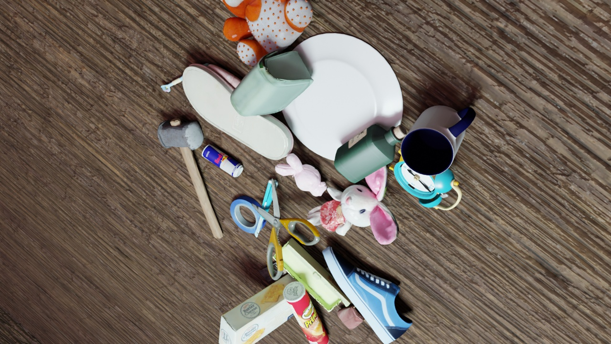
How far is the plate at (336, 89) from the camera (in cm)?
78.5
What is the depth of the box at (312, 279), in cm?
99.0
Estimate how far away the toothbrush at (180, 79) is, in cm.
92.5
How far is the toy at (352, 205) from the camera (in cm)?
83.6
